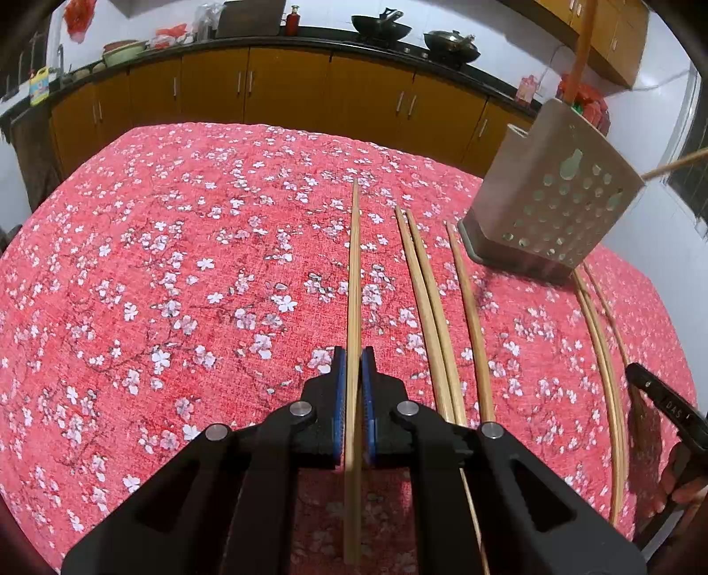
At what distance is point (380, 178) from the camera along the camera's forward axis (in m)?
0.255

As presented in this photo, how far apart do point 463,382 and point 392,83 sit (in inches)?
50.24

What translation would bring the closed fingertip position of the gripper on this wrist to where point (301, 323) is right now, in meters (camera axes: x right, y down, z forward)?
(-0.026, -0.016, 0.007)

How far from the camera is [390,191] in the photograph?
9.52 inches

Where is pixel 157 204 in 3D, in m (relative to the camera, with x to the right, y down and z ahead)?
(-0.157, -0.067, 0.171)

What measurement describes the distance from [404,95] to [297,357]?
4.235ft

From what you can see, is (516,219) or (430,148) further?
(430,148)

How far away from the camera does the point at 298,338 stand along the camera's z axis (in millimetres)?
132

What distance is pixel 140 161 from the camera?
20.7 cm

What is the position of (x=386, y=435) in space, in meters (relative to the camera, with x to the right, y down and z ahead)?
(0.009, 0.041, 0.068)

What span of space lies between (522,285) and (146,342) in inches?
10.52

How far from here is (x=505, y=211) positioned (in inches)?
6.68

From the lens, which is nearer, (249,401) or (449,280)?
(249,401)

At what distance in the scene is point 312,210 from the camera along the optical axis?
19.9 centimetres

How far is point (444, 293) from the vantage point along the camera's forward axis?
0.174 metres

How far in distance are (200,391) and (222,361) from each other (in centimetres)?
1.9

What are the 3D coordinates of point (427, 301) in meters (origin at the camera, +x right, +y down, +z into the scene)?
(0.045, 0.009, 0.162)

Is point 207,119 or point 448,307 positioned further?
point 207,119

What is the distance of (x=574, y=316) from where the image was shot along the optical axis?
0.195 m

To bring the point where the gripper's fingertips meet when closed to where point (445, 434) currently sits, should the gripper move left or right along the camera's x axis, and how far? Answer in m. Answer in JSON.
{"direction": "right", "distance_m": 0.026}

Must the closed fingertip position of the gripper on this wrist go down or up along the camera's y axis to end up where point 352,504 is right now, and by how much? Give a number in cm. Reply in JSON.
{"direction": "down", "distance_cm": 5.5}

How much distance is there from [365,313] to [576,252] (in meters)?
0.210

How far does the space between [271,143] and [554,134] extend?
270 millimetres

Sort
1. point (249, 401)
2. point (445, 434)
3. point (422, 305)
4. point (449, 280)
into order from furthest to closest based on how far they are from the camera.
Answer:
point (449, 280), point (422, 305), point (249, 401), point (445, 434)

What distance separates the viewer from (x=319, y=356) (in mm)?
129

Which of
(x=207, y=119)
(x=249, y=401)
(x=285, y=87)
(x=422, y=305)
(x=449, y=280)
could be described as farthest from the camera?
(x=207, y=119)

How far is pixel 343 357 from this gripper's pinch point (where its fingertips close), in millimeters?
21
